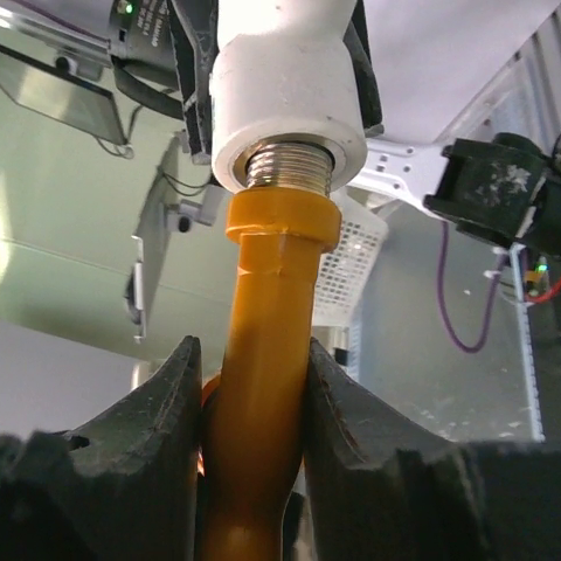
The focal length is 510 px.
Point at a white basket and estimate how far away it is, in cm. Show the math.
Location: (348, 262)
Edge pixels: (340, 326), (361, 204)
Apparent size = √((361 - 340)² + (326 - 204)²) = 124 px
True size ≈ 21.9 cm
Distance from the camera = focal length × true size / apparent size = 510 × 21.9 / 124 = 90.1 cm
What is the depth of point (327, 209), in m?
0.111
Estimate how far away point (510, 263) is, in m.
0.549
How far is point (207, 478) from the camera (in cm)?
10.6
